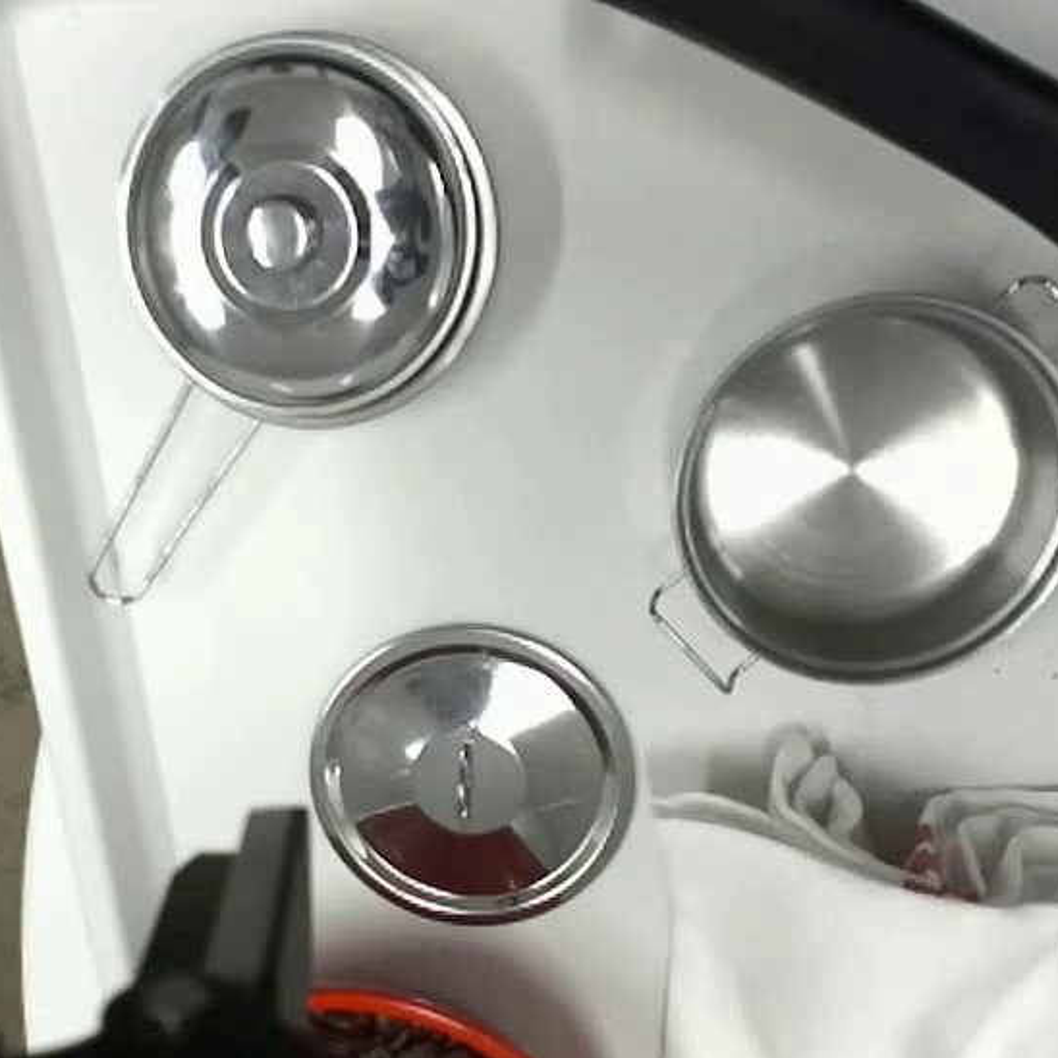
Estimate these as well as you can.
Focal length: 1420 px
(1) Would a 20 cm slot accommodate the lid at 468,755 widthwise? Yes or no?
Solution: Yes.
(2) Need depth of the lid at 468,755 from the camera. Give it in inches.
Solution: 17.0
